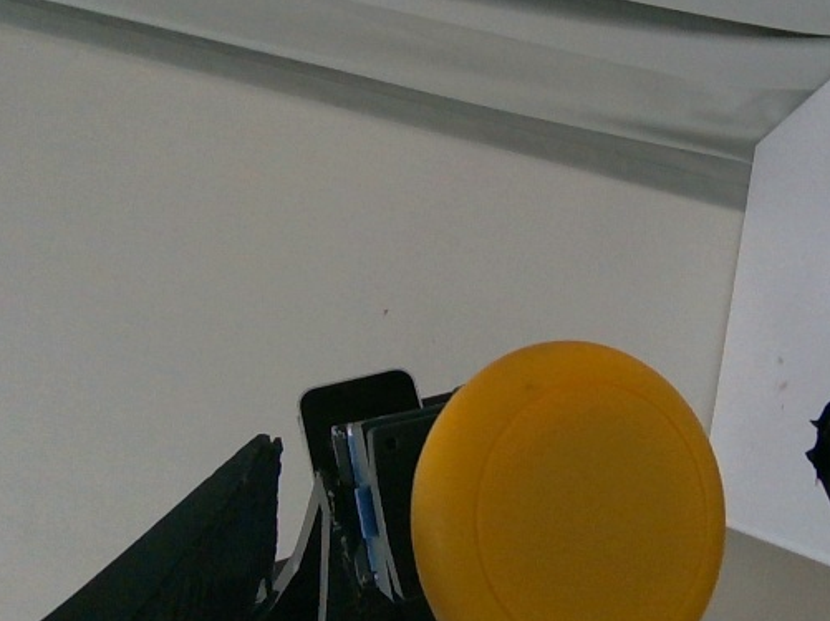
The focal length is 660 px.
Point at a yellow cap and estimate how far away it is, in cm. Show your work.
Pixel: (569, 505)
Endpoints: (413, 510), (723, 510)
Size in pixels = 723 - 413 = 310 px
True size ~ 3.5 cm
Distance from the camera = focal length * true size / size in pixels = 660 * 3.5 / 310 = 7.5 cm
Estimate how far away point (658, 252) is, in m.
0.827
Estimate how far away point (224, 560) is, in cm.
8.1
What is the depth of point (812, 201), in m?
0.663
